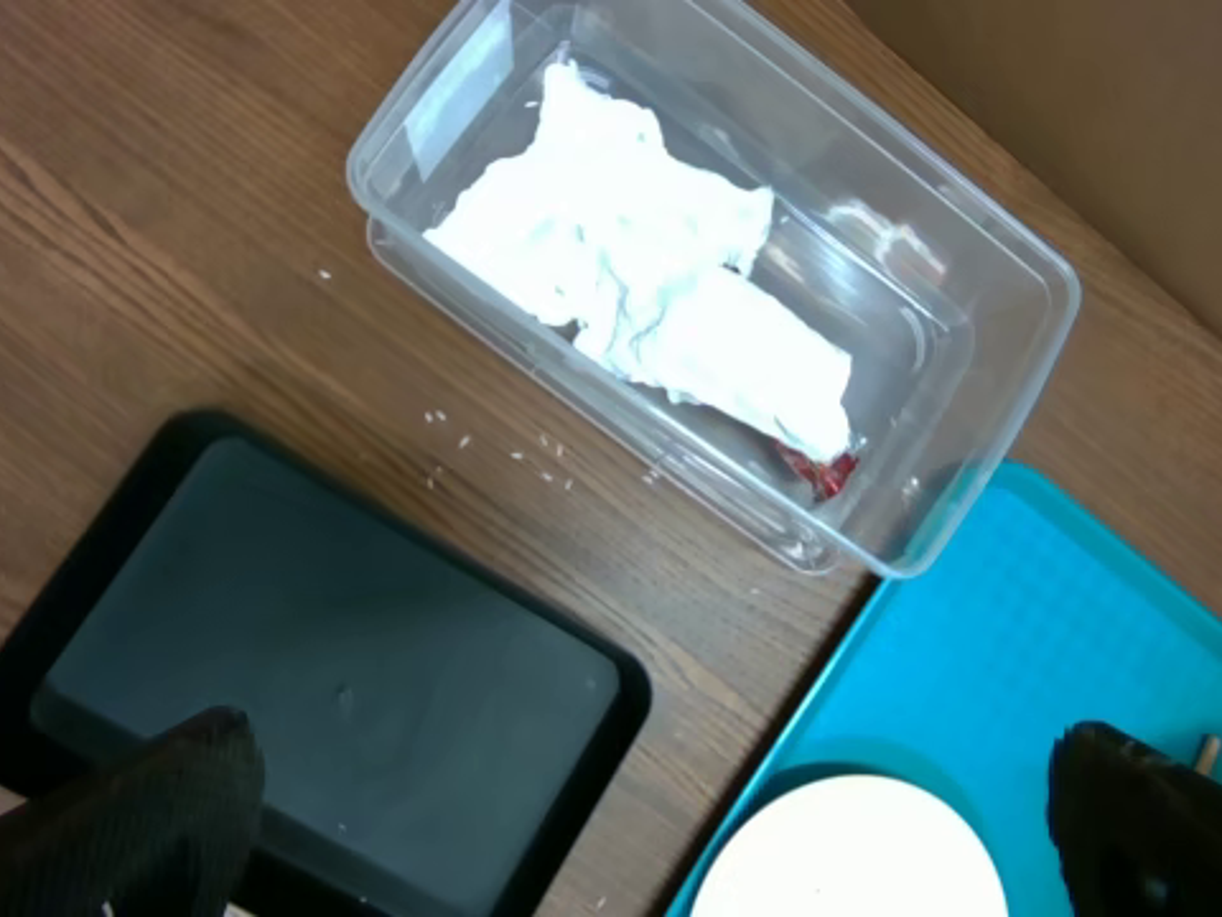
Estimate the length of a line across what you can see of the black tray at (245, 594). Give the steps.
True size ≈ 28.7 cm
Edges: (60, 568), (559, 864)
Size in the image = √((559 - 60)² + (864 - 568)²) = 580 px
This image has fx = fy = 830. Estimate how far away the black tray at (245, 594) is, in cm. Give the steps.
Distance from the camera = focal length × true size / size in the image = 830 × 28.7 / 580 = 41.1 cm
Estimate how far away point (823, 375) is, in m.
0.426
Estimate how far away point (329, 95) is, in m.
0.448
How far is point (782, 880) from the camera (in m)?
0.451
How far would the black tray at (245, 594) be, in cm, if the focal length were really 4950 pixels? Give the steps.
Distance from the camera = focal length × true size / size in the image = 4950 × 28.7 / 580 = 244.9 cm
